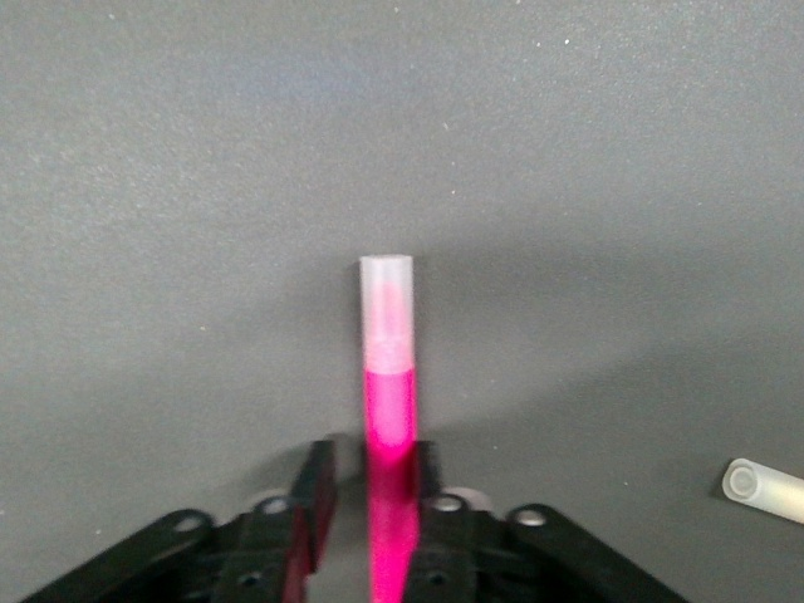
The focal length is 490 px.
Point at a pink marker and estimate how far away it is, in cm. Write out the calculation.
Position in the image: (386, 275)
Opposite edges: (366, 429), (415, 428)
Apparent span = √((415 - 366)² + (429 - 428)²) = 49 px
Real span ≈ 1.6 cm
Depth = focal length · real span / apparent span = 490 · 1.6 / 49 = 16.0 cm
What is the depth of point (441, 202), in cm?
15.4
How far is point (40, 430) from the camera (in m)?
0.156
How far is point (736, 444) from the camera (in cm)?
17.8
